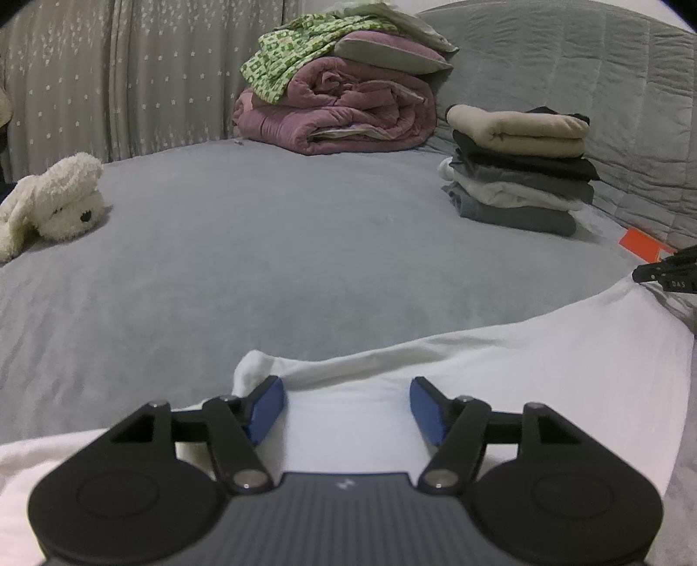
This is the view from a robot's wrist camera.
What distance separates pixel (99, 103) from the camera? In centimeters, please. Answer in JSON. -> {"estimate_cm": 134.4}
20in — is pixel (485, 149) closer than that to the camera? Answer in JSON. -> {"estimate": true}
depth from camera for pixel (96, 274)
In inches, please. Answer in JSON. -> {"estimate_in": 9.9}
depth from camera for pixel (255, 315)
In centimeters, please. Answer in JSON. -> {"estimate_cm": 21.5}
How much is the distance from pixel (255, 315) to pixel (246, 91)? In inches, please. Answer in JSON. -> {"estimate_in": 82.7}
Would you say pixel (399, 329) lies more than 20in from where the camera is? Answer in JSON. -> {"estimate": false}
